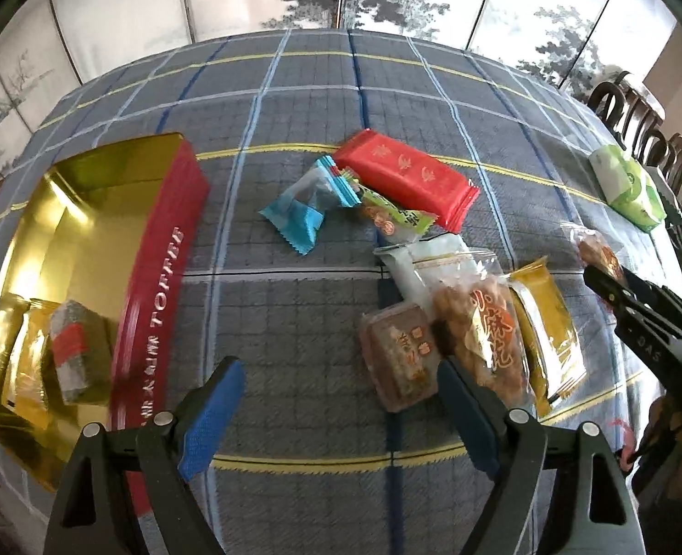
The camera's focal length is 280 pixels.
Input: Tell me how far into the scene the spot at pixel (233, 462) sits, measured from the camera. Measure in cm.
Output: The camera is 12.1 cm from the spot at pixel (233, 462).
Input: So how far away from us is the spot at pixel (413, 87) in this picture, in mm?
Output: About 271 mm.
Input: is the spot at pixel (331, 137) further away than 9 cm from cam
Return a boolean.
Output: True
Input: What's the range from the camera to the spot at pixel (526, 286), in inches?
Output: 6.1 in or so.
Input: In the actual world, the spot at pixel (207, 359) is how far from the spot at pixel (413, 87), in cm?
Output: It's about 33.9 cm.
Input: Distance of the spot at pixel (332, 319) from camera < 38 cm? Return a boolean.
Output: True
